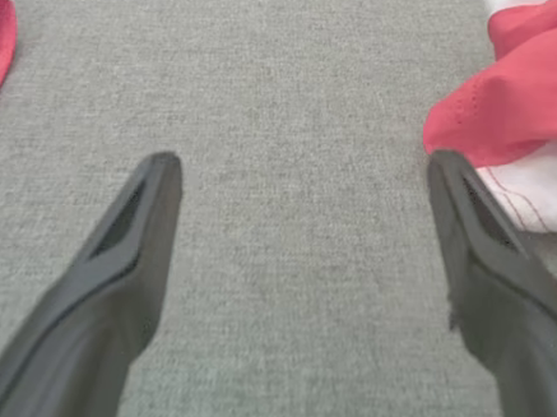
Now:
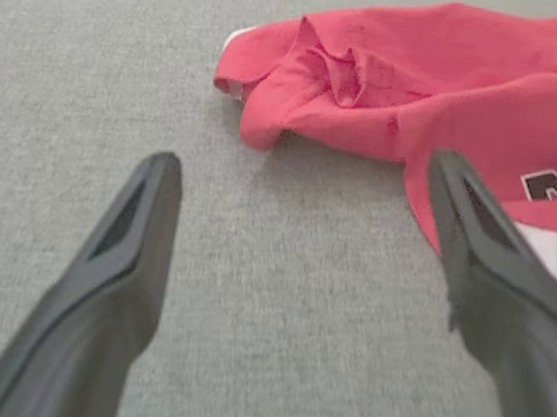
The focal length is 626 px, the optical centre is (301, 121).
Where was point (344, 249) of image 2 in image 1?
[413, 170]
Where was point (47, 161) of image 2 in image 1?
[111, 89]
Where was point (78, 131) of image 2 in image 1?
[138, 62]
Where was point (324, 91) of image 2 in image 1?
moved
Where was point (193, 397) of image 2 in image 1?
[275, 304]
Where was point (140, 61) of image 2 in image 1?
out of view
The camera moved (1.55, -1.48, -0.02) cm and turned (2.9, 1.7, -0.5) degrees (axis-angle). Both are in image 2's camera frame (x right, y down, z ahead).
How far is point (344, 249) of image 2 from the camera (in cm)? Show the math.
In image 1: (413, 170)
Lens distortion: small
Corrected for the turn = (413, 170) rotated by (-2.9, -1.7, 0.5) degrees = (394, 203)
Disparity in x = 394 - 344 = 50 px
Pixels from centre = 394 - 301 = 93 px
Depth = (focal length × move right - pixels from centre × move ahead) / disparity = (626 × 1.55 - 93 × (-0.02)) / 50 = (970.3 - (-1.86)) / 50 = 972.16 / 50 = 19.4 cm
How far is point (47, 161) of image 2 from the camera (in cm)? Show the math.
In image 1: (111, 89)
Lens distortion: small
Corrected for the turn = (111, 89) rotated by (-2.9, -1.7, 0.5) degrees = (91, 119)
Disparity in x = 91 - 47 = 44 px
Pixels from centre = 91 - 301 = -210 px
Depth = (focal length × move right - pixels from centre × move ahead) / disparity = (626 × 1.55 - (-210) × (-0.02)) / 44 = (970.3 - 4.2) / 44 = 966.1 / 44 = 22.0 cm
